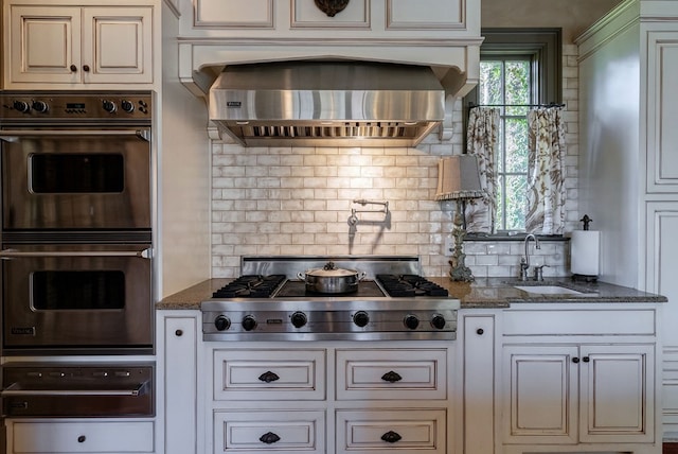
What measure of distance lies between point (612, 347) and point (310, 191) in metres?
1.88

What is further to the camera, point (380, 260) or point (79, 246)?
point (380, 260)

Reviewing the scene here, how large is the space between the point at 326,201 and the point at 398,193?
48 centimetres

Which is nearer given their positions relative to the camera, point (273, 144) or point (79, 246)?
point (79, 246)

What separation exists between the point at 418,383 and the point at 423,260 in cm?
93

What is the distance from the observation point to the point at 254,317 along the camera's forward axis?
181 centimetres

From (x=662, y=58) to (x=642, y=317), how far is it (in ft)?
4.71

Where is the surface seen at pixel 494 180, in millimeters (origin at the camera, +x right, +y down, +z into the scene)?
(1047, -311, 2621)

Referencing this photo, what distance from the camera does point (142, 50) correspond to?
1.84 metres

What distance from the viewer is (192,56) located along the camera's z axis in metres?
2.05

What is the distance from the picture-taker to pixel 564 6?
2652mm

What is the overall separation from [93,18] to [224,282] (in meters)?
1.52

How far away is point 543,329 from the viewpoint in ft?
6.36

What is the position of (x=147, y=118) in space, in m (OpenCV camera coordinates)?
(-0.90, -0.51, 1.83)

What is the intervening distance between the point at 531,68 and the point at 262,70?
74.9 inches

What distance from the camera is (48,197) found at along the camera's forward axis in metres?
1.81

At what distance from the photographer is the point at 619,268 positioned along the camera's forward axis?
2324 mm

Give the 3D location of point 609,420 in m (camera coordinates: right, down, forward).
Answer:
(1.35, 0.97, 1.94)

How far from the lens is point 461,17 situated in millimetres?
2053

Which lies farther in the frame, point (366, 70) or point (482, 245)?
point (482, 245)

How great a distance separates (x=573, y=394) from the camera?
1.93 metres
